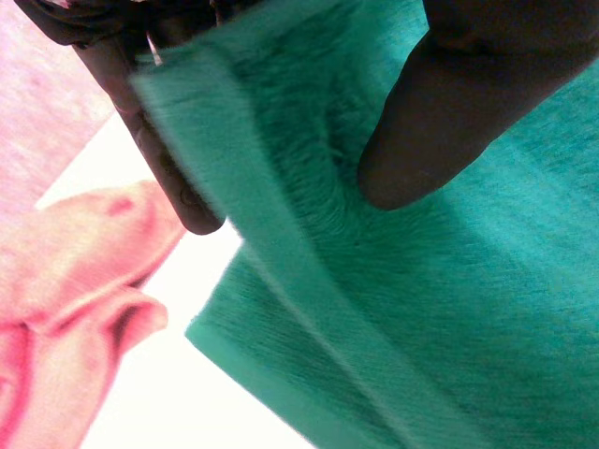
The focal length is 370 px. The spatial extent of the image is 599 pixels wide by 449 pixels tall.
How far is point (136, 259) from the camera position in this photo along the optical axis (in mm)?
282

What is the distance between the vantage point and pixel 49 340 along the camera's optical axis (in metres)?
0.27

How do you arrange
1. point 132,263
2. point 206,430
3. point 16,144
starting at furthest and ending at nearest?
point 16,144 > point 132,263 > point 206,430

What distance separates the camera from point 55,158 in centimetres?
54.4

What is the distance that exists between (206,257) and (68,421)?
13.4 cm

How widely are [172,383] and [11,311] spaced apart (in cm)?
16.6

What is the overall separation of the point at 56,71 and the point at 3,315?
0.38m

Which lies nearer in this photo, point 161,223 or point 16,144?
point 161,223

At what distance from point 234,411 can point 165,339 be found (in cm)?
7.2

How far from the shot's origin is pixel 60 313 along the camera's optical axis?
0.28 meters

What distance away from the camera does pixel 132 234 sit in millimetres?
293

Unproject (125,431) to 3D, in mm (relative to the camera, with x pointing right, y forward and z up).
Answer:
(-104, 217, -122)

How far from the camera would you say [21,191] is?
0.53 m

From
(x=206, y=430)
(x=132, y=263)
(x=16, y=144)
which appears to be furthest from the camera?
(x=16, y=144)

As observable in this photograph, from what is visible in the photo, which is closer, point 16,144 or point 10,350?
point 10,350

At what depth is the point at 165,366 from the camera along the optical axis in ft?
0.76

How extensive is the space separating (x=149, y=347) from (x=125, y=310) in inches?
1.37

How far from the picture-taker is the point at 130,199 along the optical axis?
319mm

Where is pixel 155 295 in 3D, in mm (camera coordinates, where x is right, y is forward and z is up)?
(-104, 263, -48)

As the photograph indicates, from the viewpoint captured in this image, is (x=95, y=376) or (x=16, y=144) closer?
(x=95, y=376)

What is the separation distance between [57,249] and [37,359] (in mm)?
91

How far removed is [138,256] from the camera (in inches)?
11.10

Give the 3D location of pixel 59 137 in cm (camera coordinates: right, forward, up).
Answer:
(-35.6, 53.8, 13.3)
